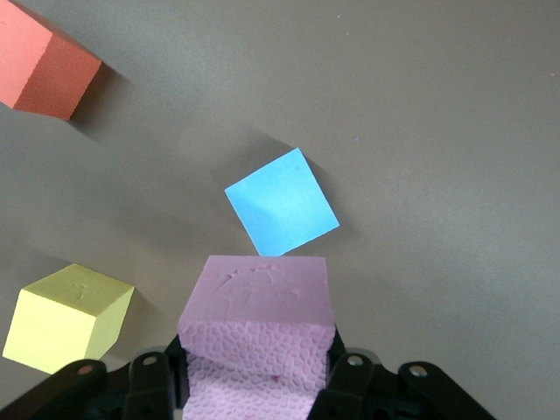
Would you say the pink cube seen at (255,337) is behind the yellow cube seen at (68,316), depth-wise, from the camera's view? Return a boolean. False
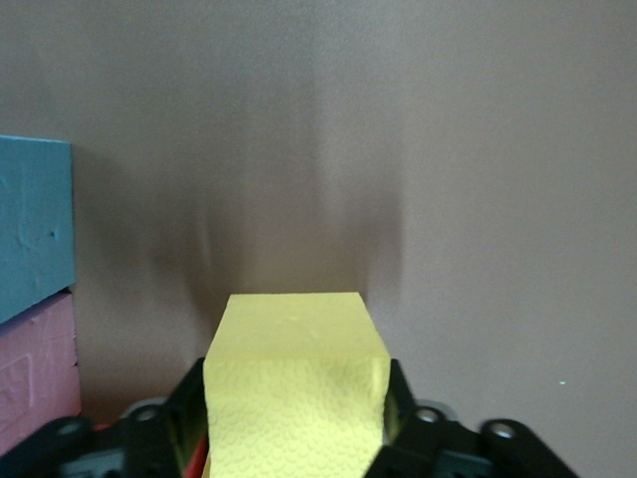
Would you say the yellow block seen at (295,399) is behind the spot at pixel (34,415), depth-wise, from the camera's view? Return a boolean. False
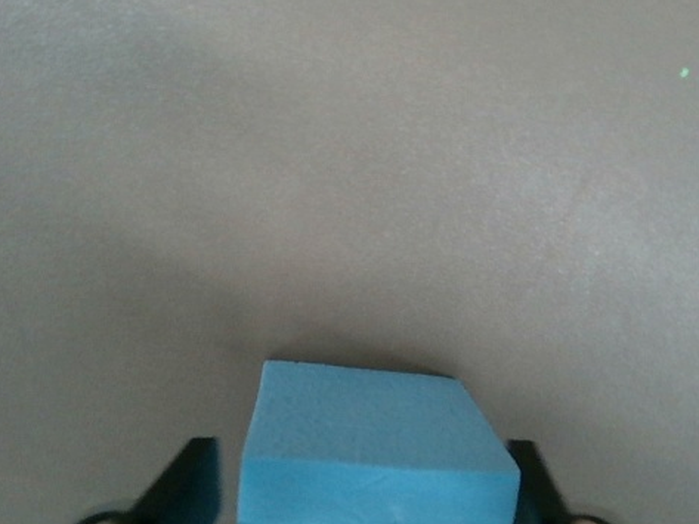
Would you say the spot at pixel (64,325) is behind the light blue block seen at (371,493), depth-wise, from the camera's view? Return a boolean. True
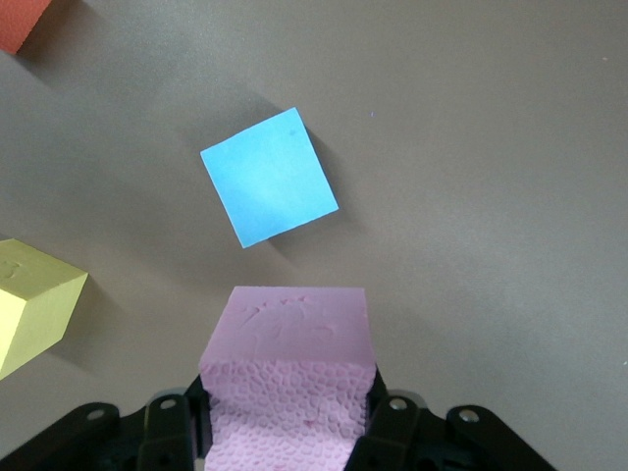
Would you say the yellow block seen at (33,315) is behind the pink block seen at (284,343), depth-wise, from the camera's view? Return a boolean. True
